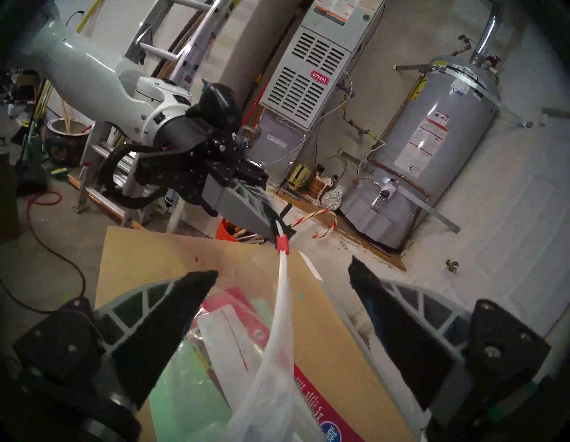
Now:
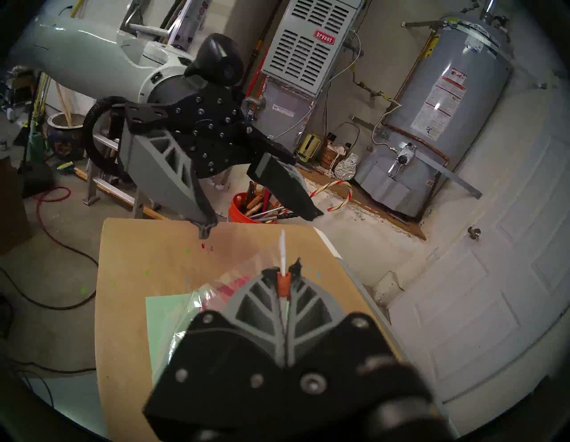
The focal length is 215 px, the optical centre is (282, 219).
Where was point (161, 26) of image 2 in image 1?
[170, 49]
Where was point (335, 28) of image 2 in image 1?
[330, 70]
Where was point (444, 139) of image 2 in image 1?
[425, 176]
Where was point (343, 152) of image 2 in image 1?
[330, 184]
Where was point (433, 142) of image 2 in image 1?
[414, 178]
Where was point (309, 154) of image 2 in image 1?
[298, 183]
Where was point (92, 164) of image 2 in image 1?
[87, 174]
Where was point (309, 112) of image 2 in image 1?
[301, 145]
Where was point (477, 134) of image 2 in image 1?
[458, 172]
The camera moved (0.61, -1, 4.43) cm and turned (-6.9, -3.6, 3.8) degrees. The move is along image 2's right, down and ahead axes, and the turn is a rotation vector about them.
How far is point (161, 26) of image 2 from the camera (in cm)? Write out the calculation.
Match in image 1: (170, 49)
Lens distortion: too large to triangulate
Estimated depth ≈ 100.2 cm
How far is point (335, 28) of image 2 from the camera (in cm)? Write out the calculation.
Match in image 1: (330, 70)
Lens distortion: too large to triangulate
Estimated depth ≈ 101.0 cm
